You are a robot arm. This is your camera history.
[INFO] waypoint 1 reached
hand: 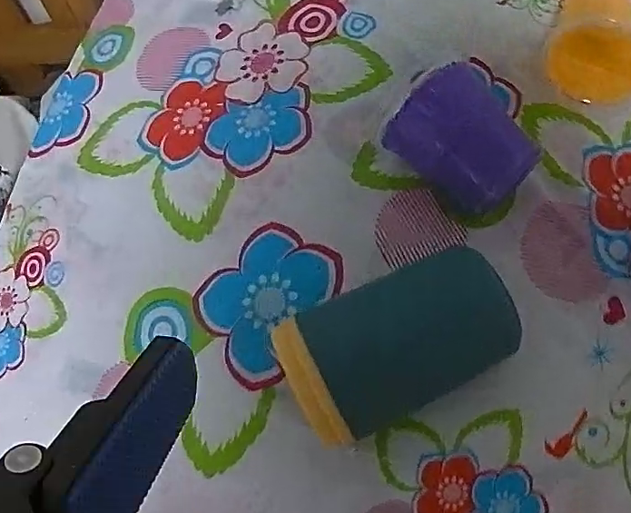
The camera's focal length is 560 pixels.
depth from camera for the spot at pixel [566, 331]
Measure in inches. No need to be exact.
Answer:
The camera is 11 in from the spot at pixel [566, 331].
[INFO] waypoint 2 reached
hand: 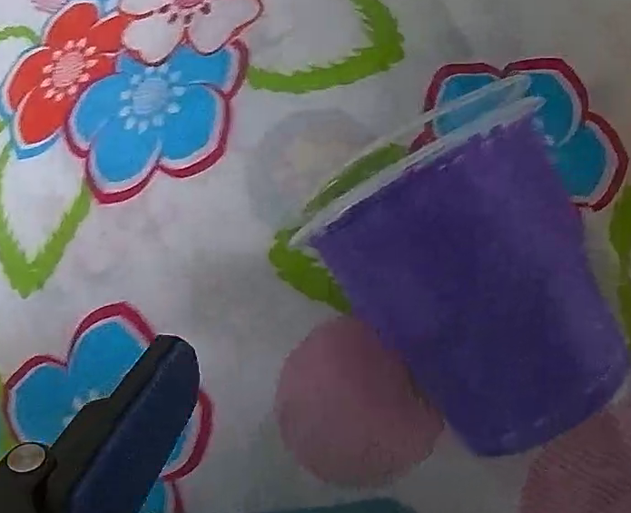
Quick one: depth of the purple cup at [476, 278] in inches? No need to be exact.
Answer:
Approximately 5 in.
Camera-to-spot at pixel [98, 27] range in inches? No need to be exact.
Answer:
About 9 in from the camera.
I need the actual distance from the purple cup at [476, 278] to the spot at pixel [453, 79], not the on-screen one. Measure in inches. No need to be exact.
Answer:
roughly 4 in
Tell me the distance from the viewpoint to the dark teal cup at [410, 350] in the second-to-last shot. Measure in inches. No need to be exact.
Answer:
Depth: 10 in.
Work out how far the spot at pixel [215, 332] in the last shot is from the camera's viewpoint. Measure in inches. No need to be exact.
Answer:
The camera is 7 in from the spot at pixel [215, 332] in the last shot.
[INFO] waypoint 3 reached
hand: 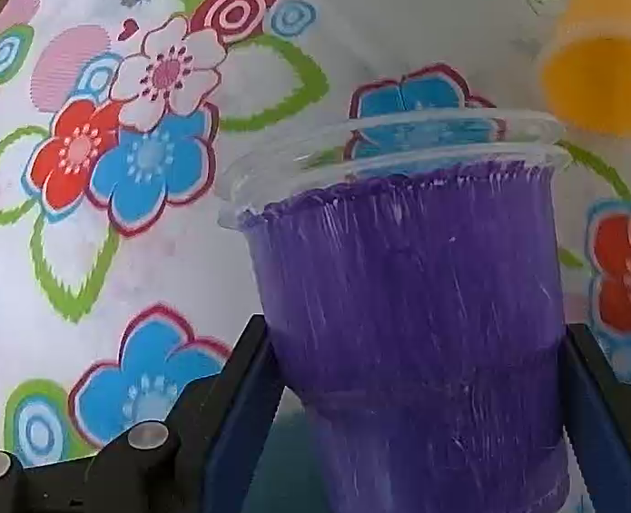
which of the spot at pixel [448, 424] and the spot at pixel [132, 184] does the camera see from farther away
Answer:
The farther one is the spot at pixel [132, 184].
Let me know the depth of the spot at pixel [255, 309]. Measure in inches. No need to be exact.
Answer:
Roughly 10 in from the viewpoint.
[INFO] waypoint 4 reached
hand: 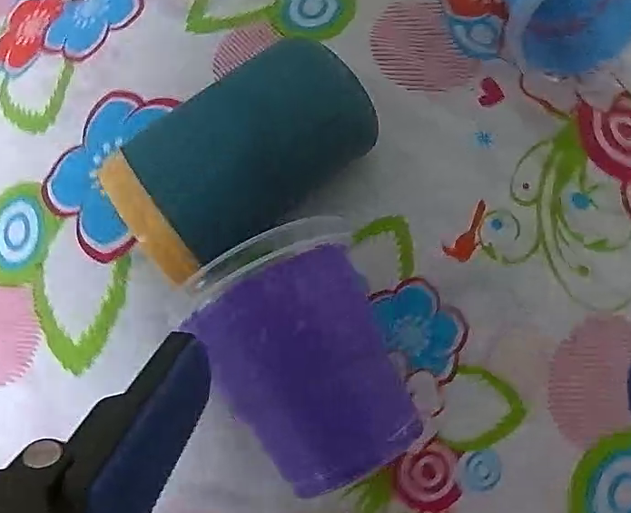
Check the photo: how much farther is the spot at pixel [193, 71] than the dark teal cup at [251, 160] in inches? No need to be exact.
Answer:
3 in.
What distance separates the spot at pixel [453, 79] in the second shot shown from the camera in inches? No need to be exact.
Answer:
Roughly 7 in from the viewpoint.
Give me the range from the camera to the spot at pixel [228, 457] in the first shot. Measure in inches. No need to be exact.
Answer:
11 in from the camera.
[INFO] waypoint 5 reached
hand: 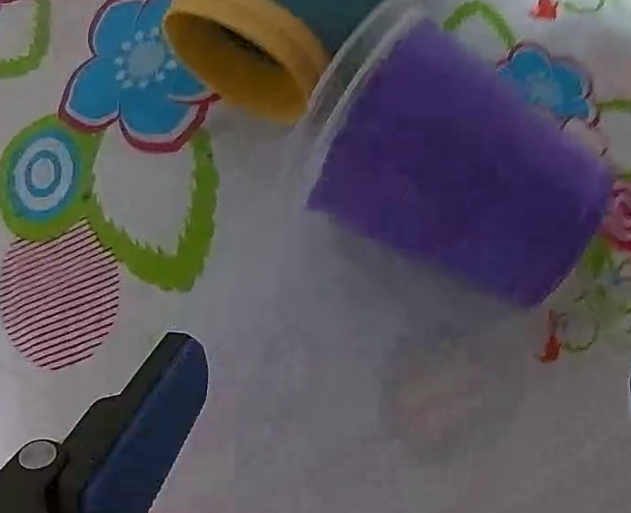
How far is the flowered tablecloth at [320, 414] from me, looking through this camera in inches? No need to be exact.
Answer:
7 in, roughly.
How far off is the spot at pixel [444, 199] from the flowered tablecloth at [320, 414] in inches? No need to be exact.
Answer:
Straight line: 3 in.
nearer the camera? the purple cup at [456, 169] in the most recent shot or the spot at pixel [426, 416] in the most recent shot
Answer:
That would be the purple cup at [456, 169] in the most recent shot.
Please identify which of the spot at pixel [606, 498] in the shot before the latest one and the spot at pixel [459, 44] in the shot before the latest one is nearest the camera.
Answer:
The spot at pixel [606, 498] in the shot before the latest one is in front.
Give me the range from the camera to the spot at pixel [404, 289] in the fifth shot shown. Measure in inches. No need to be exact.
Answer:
I'd say 7 in.
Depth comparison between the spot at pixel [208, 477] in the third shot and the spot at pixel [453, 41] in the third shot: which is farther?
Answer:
The spot at pixel [453, 41] in the third shot, it's more distant.
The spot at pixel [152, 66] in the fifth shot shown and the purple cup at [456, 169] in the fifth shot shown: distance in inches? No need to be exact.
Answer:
They're about 6 in apart.
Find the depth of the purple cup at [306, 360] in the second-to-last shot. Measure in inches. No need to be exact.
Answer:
It's 7 in away.
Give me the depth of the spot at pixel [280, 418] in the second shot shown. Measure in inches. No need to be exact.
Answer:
The camera is 7 in from the spot at pixel [280, 418] in the second shot shown.
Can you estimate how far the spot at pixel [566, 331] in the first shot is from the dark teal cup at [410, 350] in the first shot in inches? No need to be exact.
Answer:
Roughly 4 in.
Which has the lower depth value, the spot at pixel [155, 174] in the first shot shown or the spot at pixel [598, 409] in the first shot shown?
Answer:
That would be the spot at pixel [598, 409] in the first shot shown.
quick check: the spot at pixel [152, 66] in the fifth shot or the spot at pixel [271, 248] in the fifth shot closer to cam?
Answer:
The spot at pixel [271, 248] in the fifth shot is nearer.
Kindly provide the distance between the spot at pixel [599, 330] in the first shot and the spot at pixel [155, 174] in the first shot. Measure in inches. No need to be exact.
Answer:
~12 in
